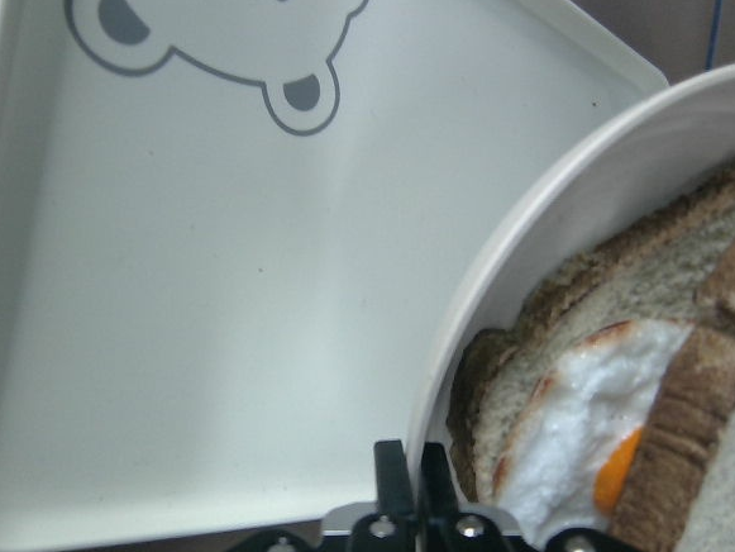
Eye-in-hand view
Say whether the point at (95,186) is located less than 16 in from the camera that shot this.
yes
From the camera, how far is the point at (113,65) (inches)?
7.7 in
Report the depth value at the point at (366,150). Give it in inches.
10.3 in
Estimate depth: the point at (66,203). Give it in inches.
7.6 in
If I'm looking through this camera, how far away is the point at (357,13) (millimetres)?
249 mm
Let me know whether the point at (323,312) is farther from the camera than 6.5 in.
yes
